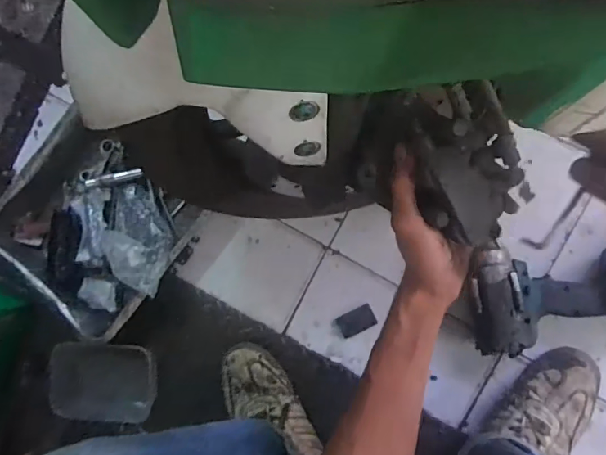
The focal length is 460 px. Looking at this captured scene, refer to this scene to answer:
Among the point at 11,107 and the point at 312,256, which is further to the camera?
the point at 11,107

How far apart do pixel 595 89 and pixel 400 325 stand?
12.00 inches

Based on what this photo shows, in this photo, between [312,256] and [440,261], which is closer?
[440,261]

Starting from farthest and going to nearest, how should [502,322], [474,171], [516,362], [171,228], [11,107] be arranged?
[11,107] → [171,228] → [516,362] → [502,322] → [474,171]

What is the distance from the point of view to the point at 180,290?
754 mm

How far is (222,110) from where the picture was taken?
31.1cm

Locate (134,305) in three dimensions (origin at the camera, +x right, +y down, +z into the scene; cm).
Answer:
(-25.6, 11.9, 72.9)

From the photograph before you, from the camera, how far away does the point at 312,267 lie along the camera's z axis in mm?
724

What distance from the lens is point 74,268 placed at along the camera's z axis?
0.77 m

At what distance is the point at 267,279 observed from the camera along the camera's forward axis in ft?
2.42

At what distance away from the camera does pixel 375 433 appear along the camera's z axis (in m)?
0.39

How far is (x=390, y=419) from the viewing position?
1.300 feet

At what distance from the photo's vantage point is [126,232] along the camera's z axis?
0.72 meters

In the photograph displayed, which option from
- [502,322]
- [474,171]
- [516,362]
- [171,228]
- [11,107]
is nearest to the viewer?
[474,171]

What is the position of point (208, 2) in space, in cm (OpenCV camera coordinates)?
(-2.6, -6.3, 13.2)

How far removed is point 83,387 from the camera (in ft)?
2.52

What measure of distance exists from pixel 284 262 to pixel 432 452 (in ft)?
1.22

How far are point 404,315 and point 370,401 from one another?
0.08 meters

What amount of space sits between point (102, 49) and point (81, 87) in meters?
0.06

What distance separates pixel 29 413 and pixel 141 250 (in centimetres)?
41.7

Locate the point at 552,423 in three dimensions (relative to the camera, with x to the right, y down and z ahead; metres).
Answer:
(0.329, 0.259, 0.584)

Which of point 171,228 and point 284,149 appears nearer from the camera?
point 284,149

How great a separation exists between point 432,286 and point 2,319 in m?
0.70
